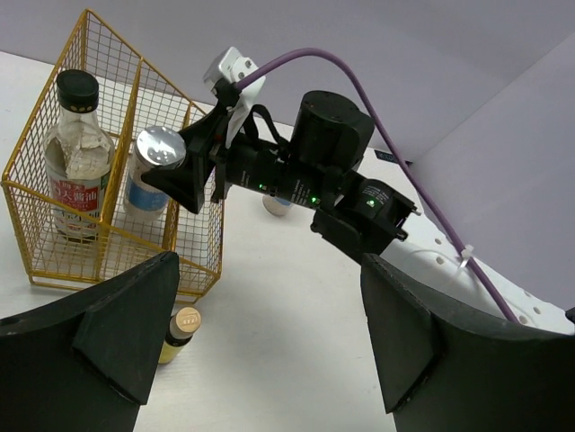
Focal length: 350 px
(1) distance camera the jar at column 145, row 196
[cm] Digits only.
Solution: 45.3
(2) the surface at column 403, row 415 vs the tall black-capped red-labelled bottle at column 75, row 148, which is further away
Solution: tall black-capped red-labelled bottle at column 75, row 148
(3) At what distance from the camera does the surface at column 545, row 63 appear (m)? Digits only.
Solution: 0.782
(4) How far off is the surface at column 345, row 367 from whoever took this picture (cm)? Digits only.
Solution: 60.3
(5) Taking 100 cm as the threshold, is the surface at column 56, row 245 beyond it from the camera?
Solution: no
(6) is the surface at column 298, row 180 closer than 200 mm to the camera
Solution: no
